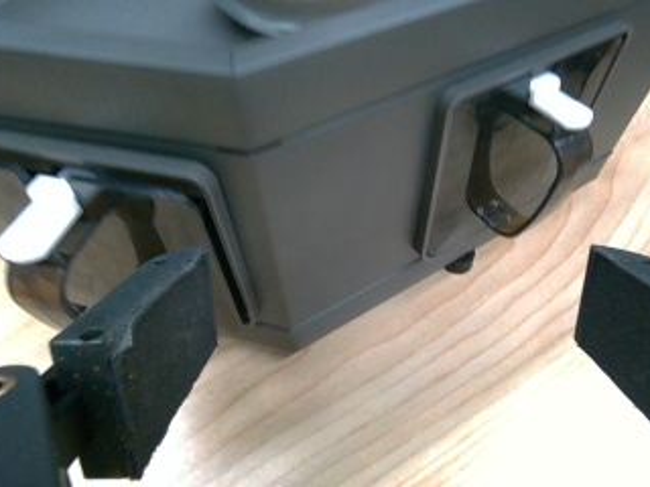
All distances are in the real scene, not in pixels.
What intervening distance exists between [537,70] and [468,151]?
33 mm

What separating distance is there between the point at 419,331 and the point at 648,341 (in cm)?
12.8

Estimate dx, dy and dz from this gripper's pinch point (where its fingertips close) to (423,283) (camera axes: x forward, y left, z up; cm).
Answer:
(10.0, -3.2, -1.2)

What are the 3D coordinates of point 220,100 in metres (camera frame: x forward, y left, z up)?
(0.098, 0.023, 0.031)

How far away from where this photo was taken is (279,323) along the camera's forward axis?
16.5 cm

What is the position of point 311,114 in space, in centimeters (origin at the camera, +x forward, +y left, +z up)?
(10.9, 0.3, 3.2)

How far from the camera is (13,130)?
0.128m

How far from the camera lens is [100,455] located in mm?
67

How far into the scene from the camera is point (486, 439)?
16.9 centimetres

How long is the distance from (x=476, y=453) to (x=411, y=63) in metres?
0.143

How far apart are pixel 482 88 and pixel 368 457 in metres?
0.137

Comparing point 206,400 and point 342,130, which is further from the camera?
point 206,400

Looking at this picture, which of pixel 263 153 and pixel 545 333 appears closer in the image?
pixel 263 153

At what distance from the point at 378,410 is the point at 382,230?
0.245ft

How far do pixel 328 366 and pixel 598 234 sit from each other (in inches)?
6.35

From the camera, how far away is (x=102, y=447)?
6.7 cm

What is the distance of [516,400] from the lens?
0.177m

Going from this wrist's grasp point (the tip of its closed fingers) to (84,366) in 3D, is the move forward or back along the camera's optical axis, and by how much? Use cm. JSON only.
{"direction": "back", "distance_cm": 5.0}

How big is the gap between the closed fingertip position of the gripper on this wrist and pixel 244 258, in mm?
48

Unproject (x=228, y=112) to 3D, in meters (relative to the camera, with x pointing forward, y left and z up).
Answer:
(0.100, 0.021, 0.029)

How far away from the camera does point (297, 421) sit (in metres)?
0.175

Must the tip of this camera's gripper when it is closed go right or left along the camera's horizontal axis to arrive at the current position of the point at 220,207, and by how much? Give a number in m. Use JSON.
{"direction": "left", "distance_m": 0.045}

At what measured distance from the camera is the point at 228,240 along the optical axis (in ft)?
0.395

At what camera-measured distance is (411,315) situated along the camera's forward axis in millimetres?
202
